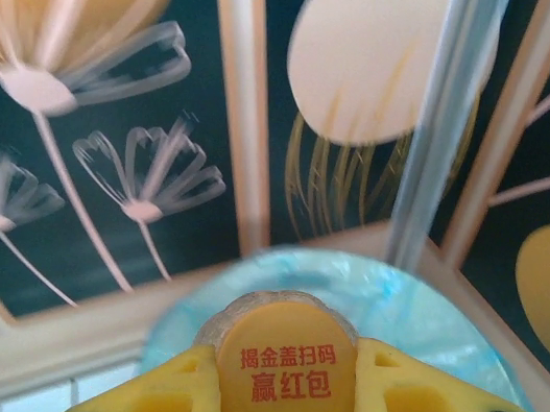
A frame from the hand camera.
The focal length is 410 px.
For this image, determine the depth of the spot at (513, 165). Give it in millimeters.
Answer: It's roughly 463 millimeters from the lens.
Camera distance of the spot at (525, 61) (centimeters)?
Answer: Looks like 42.1 centimeters.
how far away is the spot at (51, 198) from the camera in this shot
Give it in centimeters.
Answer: About 43.6 centimeters.
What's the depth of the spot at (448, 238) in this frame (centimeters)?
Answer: About 60.2 centimeters.
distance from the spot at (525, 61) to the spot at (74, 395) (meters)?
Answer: 0.693 meters or so.
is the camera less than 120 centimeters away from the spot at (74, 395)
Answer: yep
